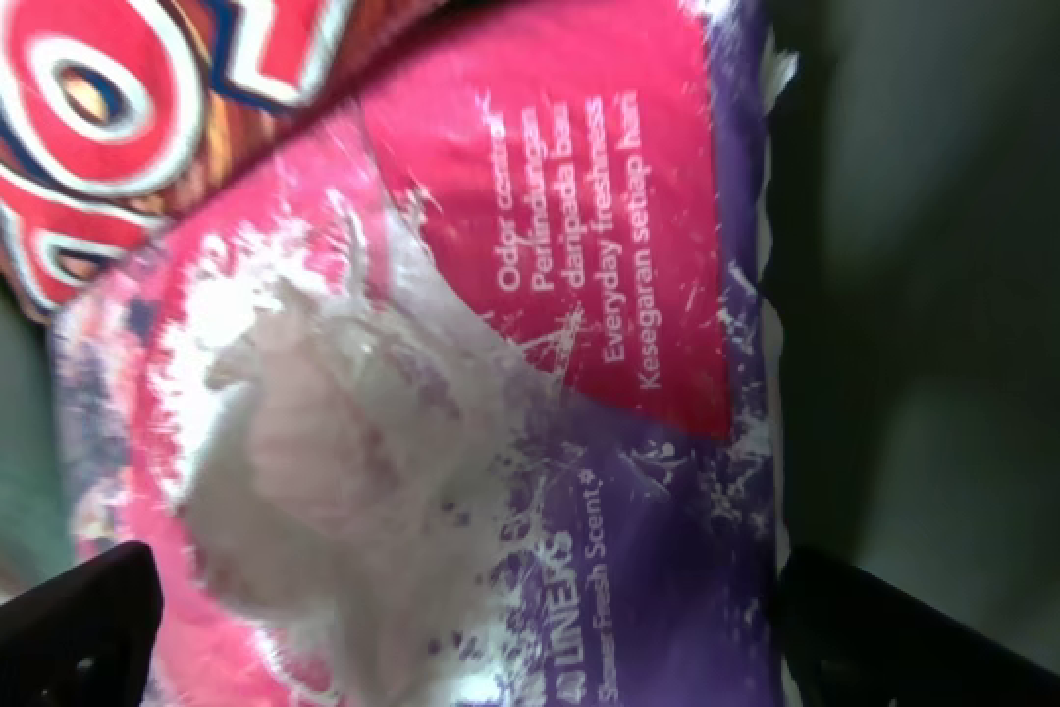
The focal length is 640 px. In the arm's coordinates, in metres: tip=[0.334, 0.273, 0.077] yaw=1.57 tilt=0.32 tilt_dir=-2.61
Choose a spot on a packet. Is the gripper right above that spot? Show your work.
Packet: at (417, 425)
Spot straight below the gripper: (456, 578)
Gap right in the image ≈ -0.007 m
Gap up in the image ≈ 0.022 m
Image right, in the arm's axes = (cos(yaw), sin(yaw)) = (cos(1.57), sin(1.57)) = (0.001, 1.000)
Image up, in the arm's axes = (-sin(yaw), cos(yaw)) = (-1.000, 0.001)
Move = gap right · image right + gap up · image up = -0.007 · (0.001, 1.000) + 0.022 · (-1.000, 0.001) = (-0.022, -0.007) m
Target = tip + move = (0.334, 0.273) + (-0.022, -0.007) = (0.312, 0.266) m
Length of the move = √((-0.022)² + (-0.007)²) = 0.023 m
Lined up (within 0.02 m)? 0.023 ≥ 0.02, so no
